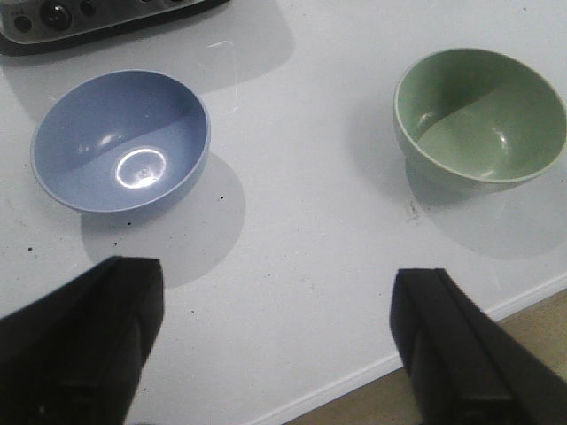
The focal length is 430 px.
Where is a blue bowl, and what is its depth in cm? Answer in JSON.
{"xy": [122, 141], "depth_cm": 39.3}
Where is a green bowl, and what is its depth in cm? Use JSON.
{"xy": [481, 123], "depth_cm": 39.5}
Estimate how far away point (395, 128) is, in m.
0.342
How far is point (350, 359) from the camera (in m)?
0.311
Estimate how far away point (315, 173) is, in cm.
38.3
